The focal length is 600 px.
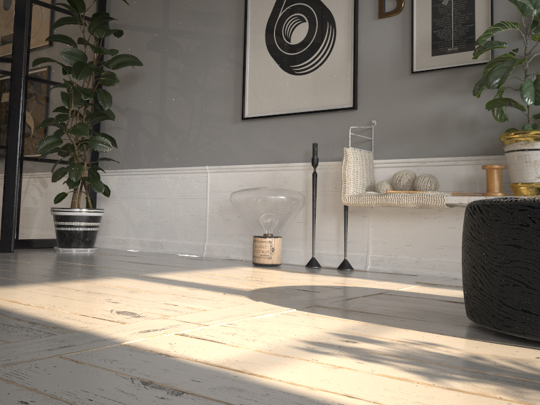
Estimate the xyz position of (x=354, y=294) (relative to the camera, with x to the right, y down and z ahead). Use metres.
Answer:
(0.31, 0.33, 2.25)

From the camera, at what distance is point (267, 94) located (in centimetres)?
372

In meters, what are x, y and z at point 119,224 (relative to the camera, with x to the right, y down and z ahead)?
(-1.13, 0.17, 4.52)

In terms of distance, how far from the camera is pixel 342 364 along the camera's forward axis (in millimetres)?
1187

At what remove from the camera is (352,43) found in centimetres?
338

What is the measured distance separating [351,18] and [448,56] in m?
0.63

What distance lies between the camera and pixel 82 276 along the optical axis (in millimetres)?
2588

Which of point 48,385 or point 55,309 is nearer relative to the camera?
point 48,385

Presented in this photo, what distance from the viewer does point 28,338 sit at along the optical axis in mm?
1319

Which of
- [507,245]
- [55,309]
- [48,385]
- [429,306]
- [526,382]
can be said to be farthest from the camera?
[429,306]

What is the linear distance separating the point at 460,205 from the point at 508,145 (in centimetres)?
49

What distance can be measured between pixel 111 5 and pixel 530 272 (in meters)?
4.16

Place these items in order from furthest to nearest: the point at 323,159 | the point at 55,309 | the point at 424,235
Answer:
the point at 323,159, the point at 424,235, the point at 55,309

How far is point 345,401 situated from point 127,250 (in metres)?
3.65

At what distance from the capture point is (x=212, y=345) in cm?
132

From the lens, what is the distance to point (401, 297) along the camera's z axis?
7.33 ft

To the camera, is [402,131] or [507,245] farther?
[402,131]

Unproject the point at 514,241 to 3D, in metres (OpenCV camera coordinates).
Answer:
(0.57, 0.09, 1.44)

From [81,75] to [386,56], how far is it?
189 centimetres

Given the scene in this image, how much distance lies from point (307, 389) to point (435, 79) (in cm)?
244

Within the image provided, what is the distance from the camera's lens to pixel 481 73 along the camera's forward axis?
117 inches

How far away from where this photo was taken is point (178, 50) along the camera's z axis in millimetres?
4227

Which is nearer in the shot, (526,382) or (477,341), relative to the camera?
(526,382)
